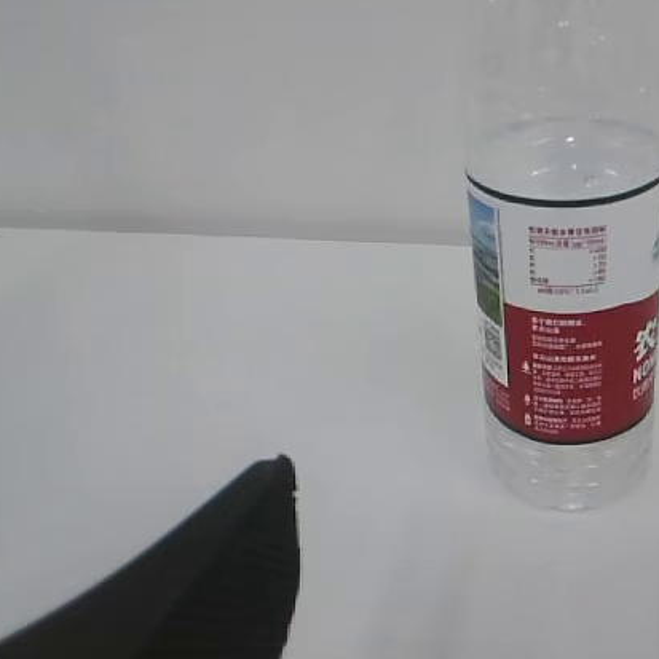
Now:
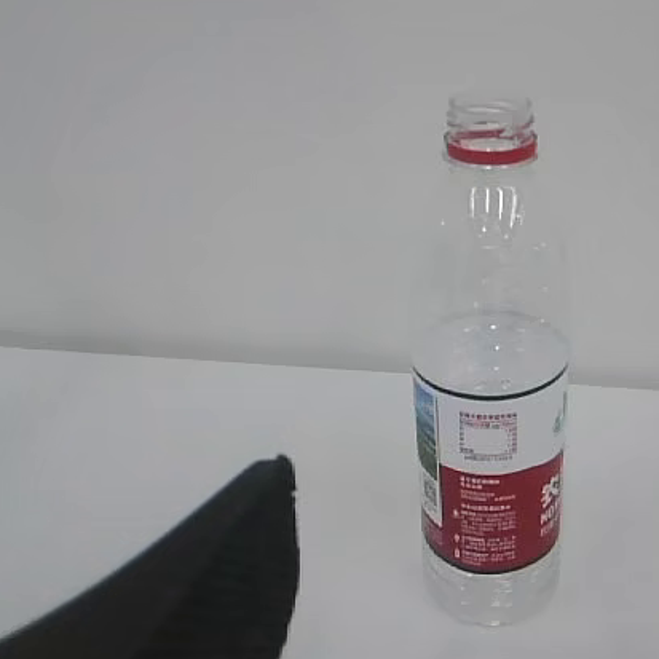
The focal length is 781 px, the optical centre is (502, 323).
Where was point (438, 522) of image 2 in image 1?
[503, 381]
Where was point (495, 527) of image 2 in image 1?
[576, 384]
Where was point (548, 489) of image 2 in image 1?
[643, 337]
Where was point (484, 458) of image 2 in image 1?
[562, 291]
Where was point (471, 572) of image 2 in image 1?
[545, 442]
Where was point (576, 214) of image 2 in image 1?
out of view
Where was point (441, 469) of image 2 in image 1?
[506, 309]
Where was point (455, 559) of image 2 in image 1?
[525, 427]
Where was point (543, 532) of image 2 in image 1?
[636, 393]
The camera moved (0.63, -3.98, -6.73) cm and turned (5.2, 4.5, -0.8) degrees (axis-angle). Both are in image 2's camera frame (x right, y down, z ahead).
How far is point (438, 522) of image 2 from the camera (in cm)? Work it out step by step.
Match in image 1: (503, 381)
Lens distortion: small
With the camera's turn undone = (503, 381) rotated by (-5.2, -4.5, 0.8) degrees = (440, 453)
Parallax in y = 453 - 522 = -69 px
Pixels from centre = 453 - 323 = 130 px
Depth = (focal length * move down - pixels from centre * move ahead) / parallax = (781 * (-3.98) - 130 * (-6.73)) / (-69) = (-3108.38 - (-874.9)) / (-69) = -2233.48 / (-69) = 32.4 cm
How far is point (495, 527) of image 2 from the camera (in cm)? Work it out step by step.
Match in image 1: (576, 384)
Lens distortion: small
With the camera's turn undone = (576, 384) rotated by (-5.2, -4.5, 0.8) degrees = (514, 456)
Parallax in y = 456 - 527 = -71 px
Pixels from centre = 456 - 323 = 133 px
Depth = (focal length * move down - pixels from centre * move ahead) / parallax = (781 * (-3.98) - 133 * (-6.73)) / (-71) = (-3108.38 - (-895.09)) / (-71) = -2213.29 / (-71) = 31.2 cm
